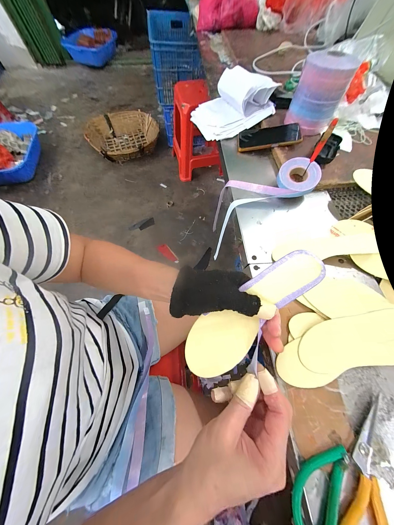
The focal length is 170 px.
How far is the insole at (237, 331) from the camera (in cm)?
19.9
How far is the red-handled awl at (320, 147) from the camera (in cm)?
35.9
